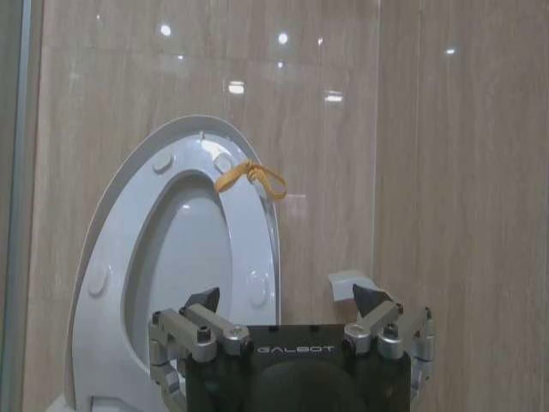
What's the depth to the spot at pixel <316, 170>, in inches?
33.8 inches
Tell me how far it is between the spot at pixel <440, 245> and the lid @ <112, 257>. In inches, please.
24.3 inches
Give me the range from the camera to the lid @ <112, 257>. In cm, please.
53.5 centimetres
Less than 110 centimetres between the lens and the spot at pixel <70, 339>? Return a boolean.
true
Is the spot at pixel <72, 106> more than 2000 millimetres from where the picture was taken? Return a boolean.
false
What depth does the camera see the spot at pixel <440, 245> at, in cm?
50.0 centimetres
